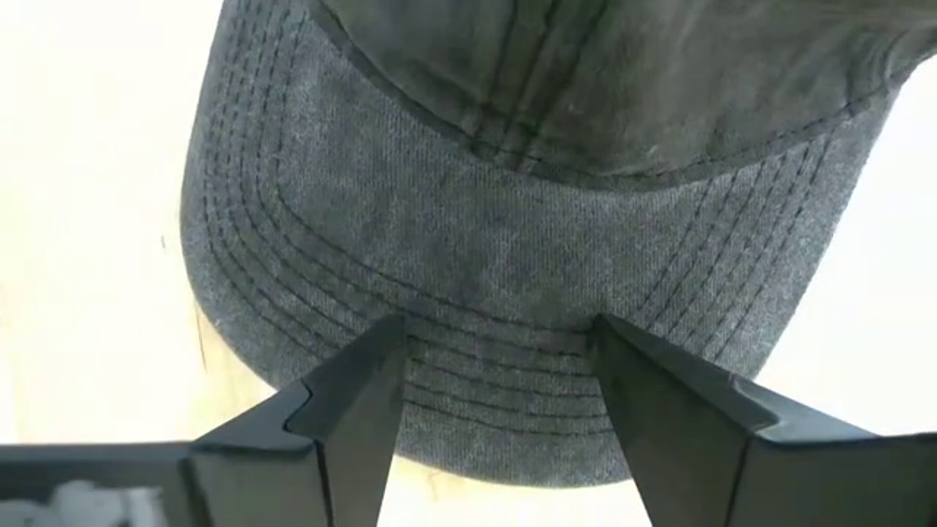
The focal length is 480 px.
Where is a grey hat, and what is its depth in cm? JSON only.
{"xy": [499, 169], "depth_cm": 9.6}
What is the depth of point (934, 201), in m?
0.11
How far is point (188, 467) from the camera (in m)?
0.04
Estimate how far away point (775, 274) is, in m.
0.10
